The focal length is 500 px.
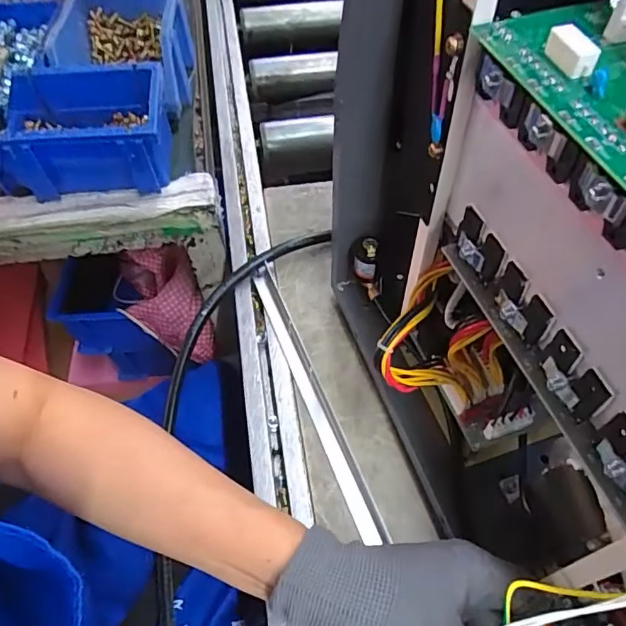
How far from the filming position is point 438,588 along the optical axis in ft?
0.766

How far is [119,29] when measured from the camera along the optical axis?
0.662 metres

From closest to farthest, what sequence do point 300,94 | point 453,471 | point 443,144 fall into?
point 443,144 → point 453,471 → point 300,94

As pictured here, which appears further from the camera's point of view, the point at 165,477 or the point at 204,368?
the point at 204,368

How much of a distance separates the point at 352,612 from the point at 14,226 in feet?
1.539

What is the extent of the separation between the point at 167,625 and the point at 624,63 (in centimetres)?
46.1

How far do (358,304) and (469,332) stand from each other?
0.151 m

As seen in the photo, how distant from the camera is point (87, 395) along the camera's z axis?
326 millimetres

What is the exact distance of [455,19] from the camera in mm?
253

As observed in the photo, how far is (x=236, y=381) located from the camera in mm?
643

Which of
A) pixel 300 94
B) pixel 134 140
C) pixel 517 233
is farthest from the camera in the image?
pixel 300 94

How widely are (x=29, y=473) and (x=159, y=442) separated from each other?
76 millimetres

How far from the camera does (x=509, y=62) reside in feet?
0.719

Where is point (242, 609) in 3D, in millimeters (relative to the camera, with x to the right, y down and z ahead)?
(-63, 263, 419)

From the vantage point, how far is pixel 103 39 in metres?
0.658

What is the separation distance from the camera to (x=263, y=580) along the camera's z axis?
258 millimetres

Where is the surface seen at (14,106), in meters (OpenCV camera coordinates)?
(-0.296, -0.200, 0.558)

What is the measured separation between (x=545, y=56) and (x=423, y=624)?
0.847 feet

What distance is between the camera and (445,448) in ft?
1.223

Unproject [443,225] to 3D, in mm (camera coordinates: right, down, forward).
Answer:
(86, -55, 335)

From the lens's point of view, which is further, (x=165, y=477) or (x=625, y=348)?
(x=165, y=477)

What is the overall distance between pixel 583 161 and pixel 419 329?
221 millimetres

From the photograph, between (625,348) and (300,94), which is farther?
(300,94)
